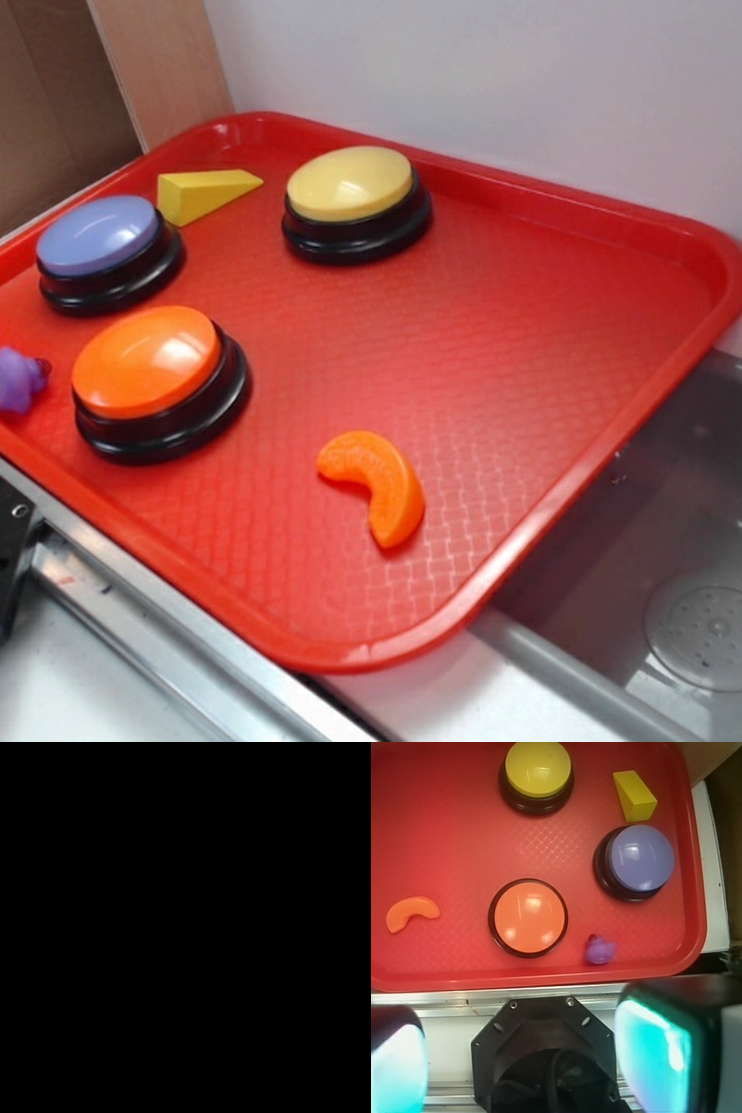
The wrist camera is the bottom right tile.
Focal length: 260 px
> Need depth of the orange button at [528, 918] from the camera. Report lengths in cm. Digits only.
25.8
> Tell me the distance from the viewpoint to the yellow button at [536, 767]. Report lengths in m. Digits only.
0.267
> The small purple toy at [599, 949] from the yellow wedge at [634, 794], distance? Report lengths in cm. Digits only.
18.1
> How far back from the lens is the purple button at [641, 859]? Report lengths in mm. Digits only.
284
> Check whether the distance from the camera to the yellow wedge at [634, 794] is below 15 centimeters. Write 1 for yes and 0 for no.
0
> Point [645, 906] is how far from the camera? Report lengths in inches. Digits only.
12.4
